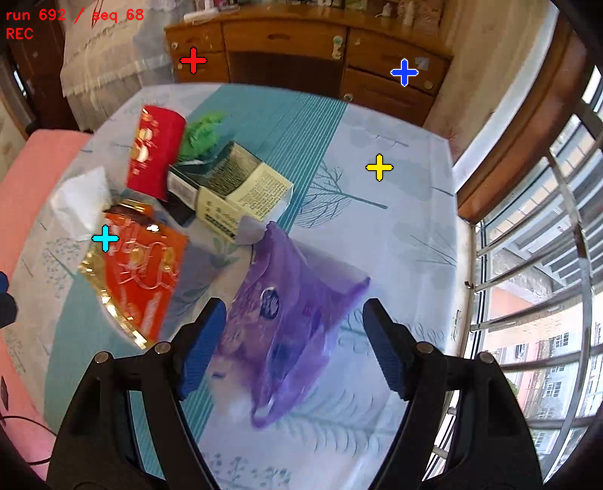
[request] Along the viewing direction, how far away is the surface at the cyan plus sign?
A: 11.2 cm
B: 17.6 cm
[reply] B
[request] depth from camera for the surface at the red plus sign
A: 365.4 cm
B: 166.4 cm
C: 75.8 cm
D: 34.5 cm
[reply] C
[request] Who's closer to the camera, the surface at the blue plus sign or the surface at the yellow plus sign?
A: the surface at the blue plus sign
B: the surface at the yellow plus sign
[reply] B
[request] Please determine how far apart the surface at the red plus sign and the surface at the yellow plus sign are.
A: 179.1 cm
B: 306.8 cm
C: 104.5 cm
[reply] C
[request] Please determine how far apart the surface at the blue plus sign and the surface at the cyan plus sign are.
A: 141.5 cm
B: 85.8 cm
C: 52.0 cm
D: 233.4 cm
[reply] B
